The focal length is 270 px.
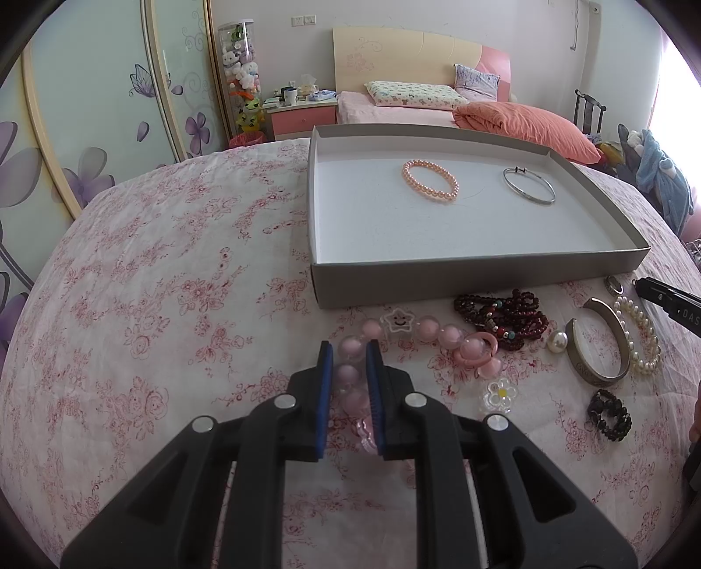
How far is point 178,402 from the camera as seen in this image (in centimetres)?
11.0

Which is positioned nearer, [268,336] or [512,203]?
[268,336]

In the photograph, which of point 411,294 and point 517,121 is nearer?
point 411,294

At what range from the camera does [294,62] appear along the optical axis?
4.786 feet

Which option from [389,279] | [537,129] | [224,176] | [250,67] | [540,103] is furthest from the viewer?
[540,103]

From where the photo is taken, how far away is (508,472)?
43 millimetres

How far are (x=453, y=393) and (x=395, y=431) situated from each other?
0.209 ft

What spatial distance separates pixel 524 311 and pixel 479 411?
0.065 meters

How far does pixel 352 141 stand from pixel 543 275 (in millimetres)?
226

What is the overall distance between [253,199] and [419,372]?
0.194 metres

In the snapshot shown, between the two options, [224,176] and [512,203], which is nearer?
[512,203]

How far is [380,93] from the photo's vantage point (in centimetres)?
138.4

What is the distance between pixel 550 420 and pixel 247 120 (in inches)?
84.48

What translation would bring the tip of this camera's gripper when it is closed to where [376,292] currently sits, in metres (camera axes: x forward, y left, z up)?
(0.006, -0.014, 0.031)

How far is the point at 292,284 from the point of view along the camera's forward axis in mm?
159

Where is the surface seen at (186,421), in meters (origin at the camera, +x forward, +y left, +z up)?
(0.104, 0.082, -0.068)

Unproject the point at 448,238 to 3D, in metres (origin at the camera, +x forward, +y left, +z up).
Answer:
(0.182, -0.071, 0.034)

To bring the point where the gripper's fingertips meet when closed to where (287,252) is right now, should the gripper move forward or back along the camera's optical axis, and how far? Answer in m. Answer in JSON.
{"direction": "forward", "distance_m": 0.046}

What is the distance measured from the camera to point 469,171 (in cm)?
25.1

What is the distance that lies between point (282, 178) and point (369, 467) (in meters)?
0.246

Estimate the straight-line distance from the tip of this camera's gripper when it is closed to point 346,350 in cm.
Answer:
0.4

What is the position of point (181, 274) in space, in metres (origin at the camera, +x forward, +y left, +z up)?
(0.167, 0.120, 0.008)

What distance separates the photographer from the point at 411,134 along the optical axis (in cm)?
26.2

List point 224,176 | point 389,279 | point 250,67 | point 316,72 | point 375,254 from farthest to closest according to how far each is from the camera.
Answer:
1. point 316,72
2. point 250,67
3. point 224,176
4. point 375,254
5. point 389,279

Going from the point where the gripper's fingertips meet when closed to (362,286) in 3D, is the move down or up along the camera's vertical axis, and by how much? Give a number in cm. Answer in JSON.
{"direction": "up", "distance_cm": 3.4}

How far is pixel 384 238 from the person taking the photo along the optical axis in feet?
0.595

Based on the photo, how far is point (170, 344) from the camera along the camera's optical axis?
132 millimetres
